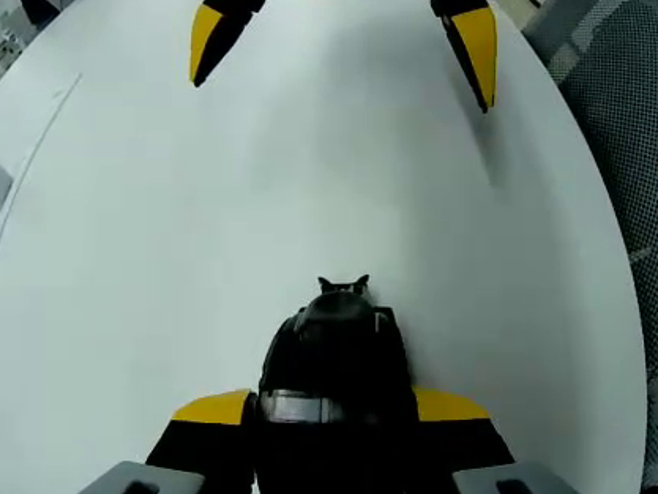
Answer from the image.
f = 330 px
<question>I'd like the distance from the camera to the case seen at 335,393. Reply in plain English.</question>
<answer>The depth is 8.4cm.</answer>
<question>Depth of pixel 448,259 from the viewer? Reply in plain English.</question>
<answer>18.8cm, roughly.</answer>
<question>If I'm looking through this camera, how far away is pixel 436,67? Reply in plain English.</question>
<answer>I'd estimate 25.1cm.</answer>
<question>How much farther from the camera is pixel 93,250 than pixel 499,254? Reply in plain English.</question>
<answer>The gap is 3.0cm.</answer>
